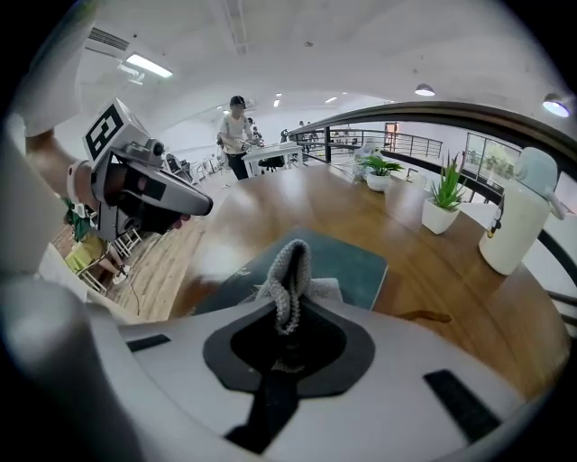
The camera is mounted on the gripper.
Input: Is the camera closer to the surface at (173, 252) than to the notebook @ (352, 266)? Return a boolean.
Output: false
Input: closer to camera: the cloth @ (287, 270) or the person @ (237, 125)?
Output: the cloth
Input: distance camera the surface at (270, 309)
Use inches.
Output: 3.0 inches
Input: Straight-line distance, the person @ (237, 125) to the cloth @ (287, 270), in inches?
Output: 83.7 inches
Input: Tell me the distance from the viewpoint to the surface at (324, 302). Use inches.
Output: 3.4 inches
